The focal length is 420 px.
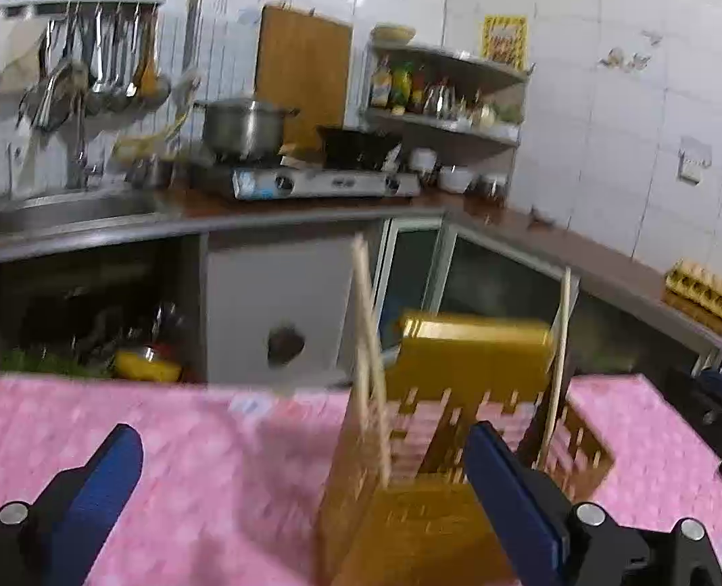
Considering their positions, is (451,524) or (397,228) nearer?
(451,524)

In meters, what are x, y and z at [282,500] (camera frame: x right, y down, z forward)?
(-0.054, 0.151, 0.274)

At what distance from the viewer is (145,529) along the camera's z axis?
219 millimetres

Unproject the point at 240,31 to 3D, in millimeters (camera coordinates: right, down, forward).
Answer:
(-396, -953, 1248)

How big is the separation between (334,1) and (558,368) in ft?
5.740

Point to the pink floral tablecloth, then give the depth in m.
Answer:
[44,466], 0.231 m

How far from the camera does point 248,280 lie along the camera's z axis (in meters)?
1.084

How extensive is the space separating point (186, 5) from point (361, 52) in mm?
809

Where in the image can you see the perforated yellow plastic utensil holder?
[430,479]

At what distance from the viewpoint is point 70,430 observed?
10.70 inches

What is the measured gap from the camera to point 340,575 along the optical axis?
0.194 meters

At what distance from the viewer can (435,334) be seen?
0.734 feet

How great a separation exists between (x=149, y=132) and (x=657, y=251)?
1939mm

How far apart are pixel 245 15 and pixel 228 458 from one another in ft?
4.939

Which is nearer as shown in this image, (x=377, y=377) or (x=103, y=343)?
(x=377, y=377)

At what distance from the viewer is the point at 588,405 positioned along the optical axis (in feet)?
1.541

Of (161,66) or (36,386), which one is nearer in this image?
(36,386)

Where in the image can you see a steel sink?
[65, 212]

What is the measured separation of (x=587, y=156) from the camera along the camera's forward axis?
1.541 metres

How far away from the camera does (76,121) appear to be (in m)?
0.906
